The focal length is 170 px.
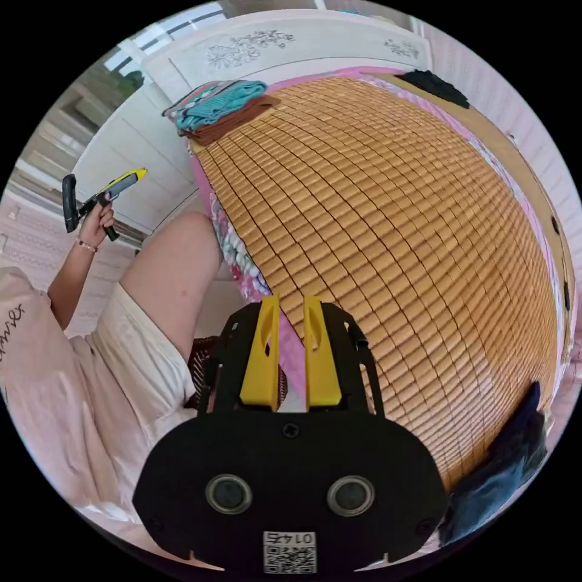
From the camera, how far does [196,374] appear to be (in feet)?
1.190

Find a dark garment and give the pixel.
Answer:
(437, 85)

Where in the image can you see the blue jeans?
[503,467]

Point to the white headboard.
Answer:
(291, 52)

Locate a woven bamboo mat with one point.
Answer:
[394,242]

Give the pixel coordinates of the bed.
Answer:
[291, 357]
